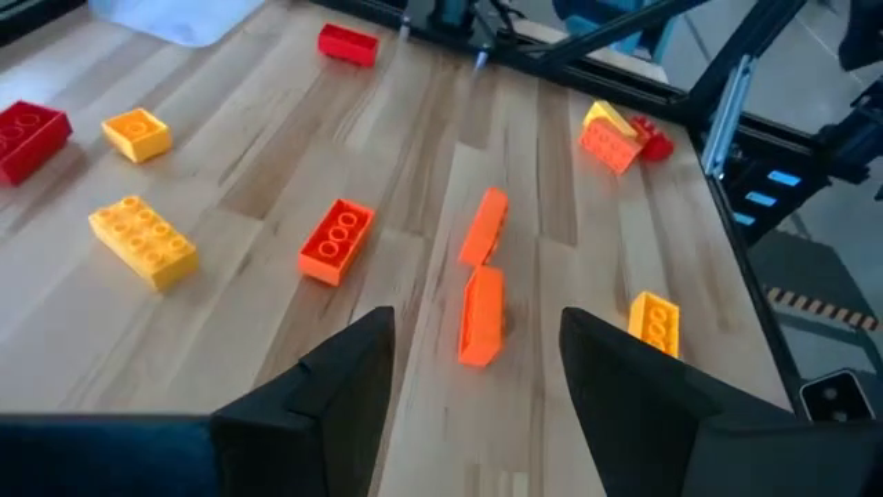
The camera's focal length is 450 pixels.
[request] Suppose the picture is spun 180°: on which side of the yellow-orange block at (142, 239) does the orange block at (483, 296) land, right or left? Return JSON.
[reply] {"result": "left"}
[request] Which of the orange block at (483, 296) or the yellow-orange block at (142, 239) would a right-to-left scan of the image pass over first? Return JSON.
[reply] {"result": "the orange block"}
